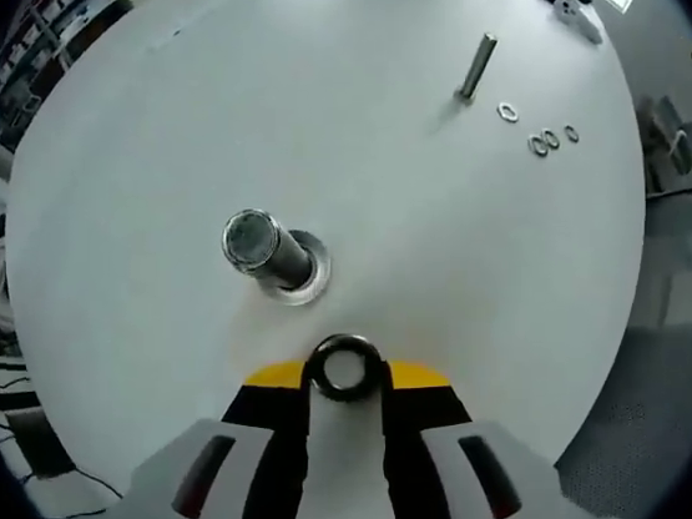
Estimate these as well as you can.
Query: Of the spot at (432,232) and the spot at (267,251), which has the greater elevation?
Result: the spot at (267,251)
